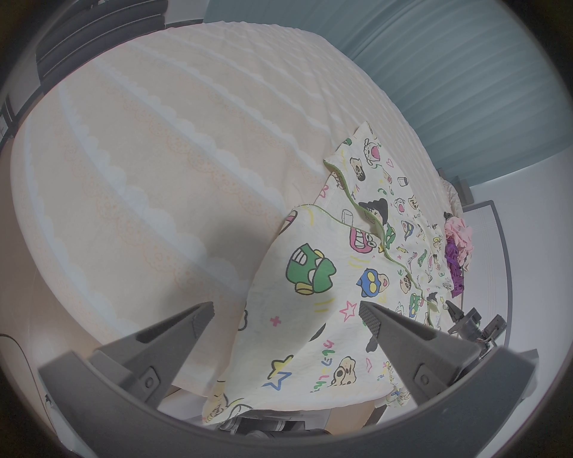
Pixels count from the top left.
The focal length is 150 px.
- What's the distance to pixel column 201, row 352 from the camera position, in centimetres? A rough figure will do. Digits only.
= 9
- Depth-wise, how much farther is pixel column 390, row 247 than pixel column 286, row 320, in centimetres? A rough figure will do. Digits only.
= 10
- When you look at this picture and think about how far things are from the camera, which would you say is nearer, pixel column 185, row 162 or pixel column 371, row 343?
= pixel column 185, row 162
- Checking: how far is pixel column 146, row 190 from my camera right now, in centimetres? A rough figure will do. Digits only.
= 9
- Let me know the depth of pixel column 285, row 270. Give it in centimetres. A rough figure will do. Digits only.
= 13
